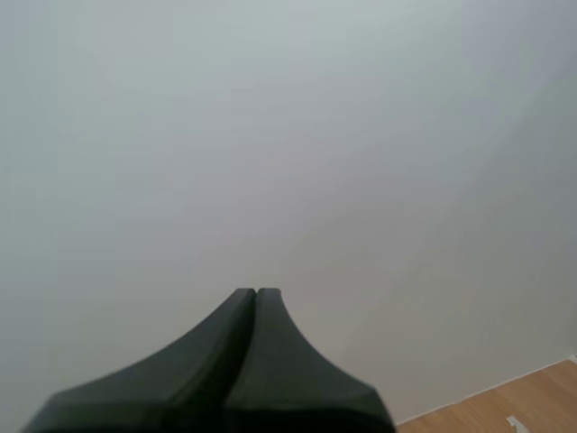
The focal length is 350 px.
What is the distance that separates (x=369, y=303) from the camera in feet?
1.646

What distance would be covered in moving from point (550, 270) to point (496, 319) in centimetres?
11.5

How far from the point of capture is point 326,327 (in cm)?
49.8

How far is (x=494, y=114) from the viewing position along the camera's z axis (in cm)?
48.4

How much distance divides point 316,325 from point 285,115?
287 millimetres

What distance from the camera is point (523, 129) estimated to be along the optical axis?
49.5 centimetres

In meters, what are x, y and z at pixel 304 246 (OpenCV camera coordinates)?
(0.012, 0.042, 0.471)

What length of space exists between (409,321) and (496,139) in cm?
29.0

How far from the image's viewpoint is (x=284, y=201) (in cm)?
45.4

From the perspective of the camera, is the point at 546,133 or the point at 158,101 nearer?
the point at 158,101

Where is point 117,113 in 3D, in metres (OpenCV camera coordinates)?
(-0.196, -0.113, 0.385)

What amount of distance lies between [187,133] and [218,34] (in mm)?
115

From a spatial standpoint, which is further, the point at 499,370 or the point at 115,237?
the point at 499,370

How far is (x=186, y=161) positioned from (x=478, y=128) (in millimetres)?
394

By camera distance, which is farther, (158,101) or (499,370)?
(499,370)

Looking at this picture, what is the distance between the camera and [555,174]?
0.516 m

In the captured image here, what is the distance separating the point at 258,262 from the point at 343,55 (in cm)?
27.9

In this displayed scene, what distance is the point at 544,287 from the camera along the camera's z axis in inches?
21.56

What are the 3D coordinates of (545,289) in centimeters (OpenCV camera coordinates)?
(39.7, 11.6, 54.9)

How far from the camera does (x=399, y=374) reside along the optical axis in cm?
53.1

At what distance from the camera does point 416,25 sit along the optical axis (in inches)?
17.09
